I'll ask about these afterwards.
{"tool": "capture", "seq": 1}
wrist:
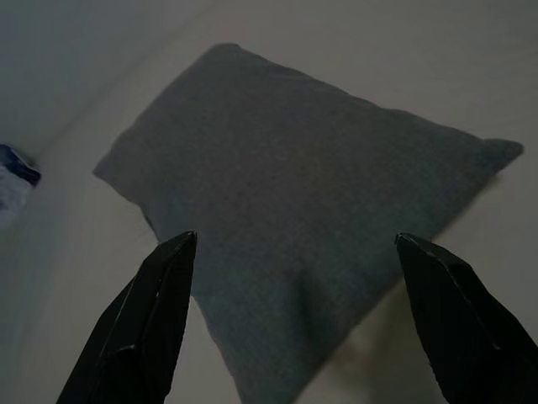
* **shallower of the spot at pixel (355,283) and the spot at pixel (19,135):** the spot at pixel (355,283)
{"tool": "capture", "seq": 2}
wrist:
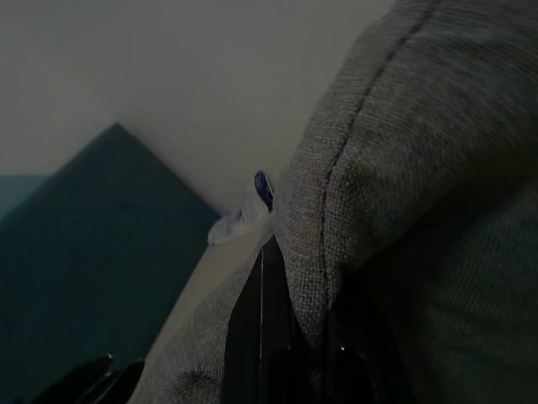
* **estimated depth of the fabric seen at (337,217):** 6.9 centimetres
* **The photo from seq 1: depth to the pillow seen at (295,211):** 26.6 centimetres
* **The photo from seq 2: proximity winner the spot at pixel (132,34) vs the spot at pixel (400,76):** the spot at pixel (400,76)
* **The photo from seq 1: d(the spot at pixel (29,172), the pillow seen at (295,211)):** 86.5 centimetres
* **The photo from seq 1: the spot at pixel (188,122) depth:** 39.4 centimetres
